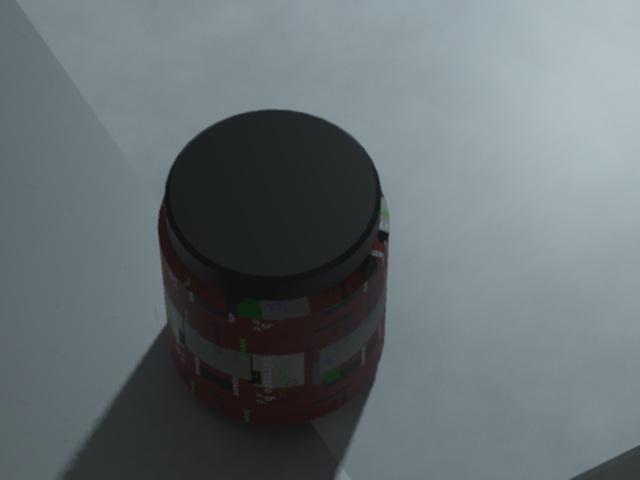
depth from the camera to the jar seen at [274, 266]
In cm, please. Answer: 80.1
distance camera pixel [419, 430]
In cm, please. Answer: 88.0
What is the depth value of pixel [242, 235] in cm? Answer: 80.9
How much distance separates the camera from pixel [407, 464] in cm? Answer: 87.1
